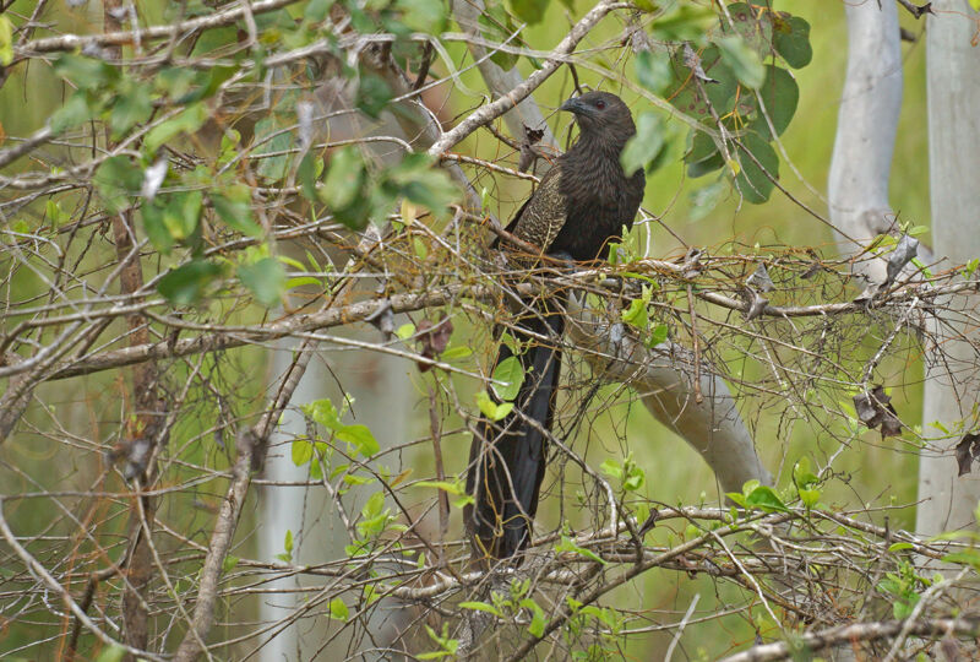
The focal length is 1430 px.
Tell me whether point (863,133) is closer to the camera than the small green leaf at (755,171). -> Nope.
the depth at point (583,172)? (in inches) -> That's 69.8 inches.
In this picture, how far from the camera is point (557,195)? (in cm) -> Roughly 175.6 centimeters from the viewpoint.
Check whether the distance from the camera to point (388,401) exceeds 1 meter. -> Yep.
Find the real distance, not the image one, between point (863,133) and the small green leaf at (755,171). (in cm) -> The distance is about 66.5 centimeters.
